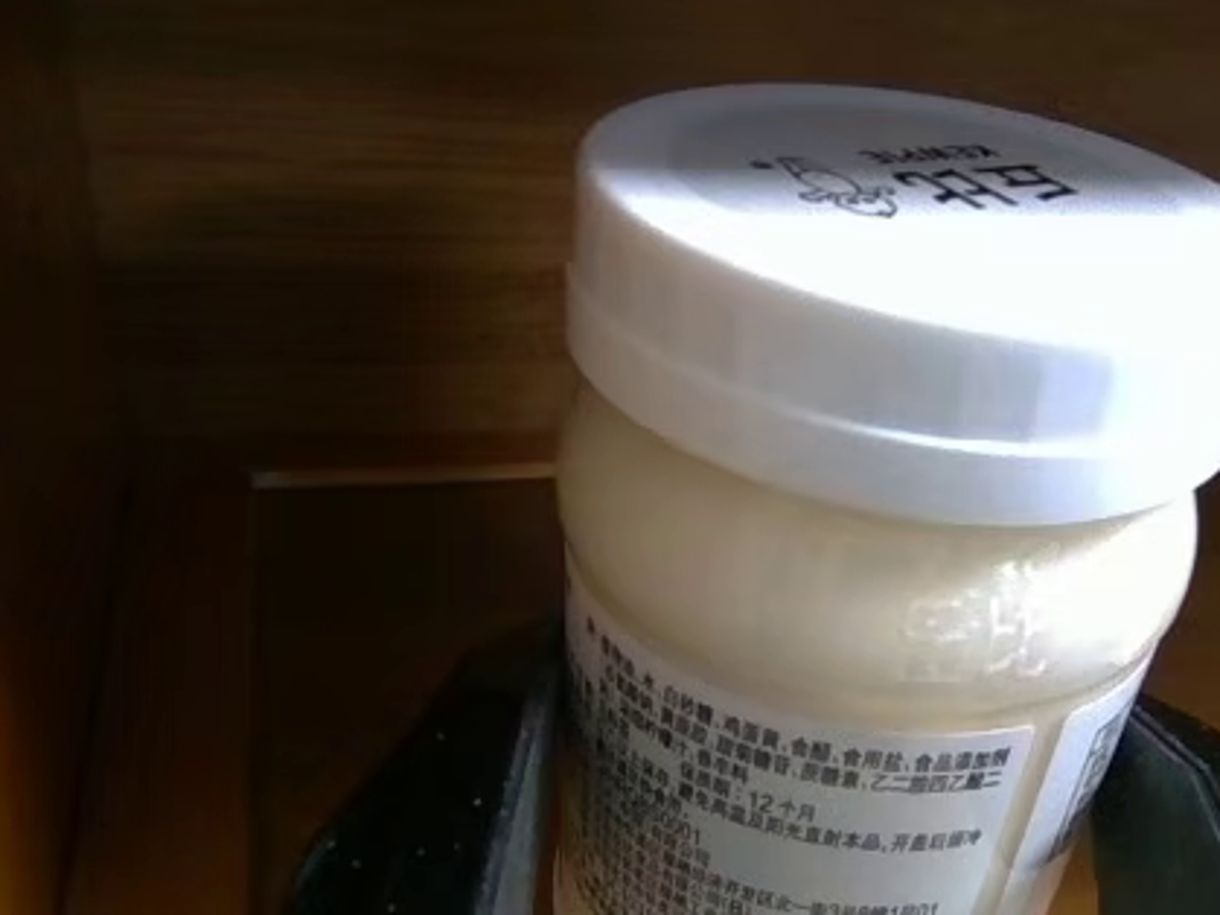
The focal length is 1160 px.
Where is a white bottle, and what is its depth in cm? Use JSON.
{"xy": [921, 354], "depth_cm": 6.4}
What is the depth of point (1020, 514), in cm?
6.9
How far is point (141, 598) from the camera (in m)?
0.171
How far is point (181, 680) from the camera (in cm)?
15.7
